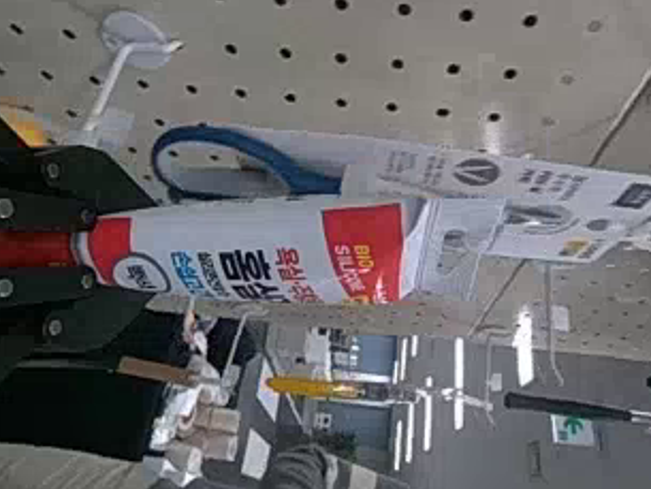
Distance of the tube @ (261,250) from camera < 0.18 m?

yes

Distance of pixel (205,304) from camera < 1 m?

yes

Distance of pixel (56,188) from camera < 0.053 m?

no

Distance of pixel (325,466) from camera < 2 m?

yes

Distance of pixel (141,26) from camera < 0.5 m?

yes

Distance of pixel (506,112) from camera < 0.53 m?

yes

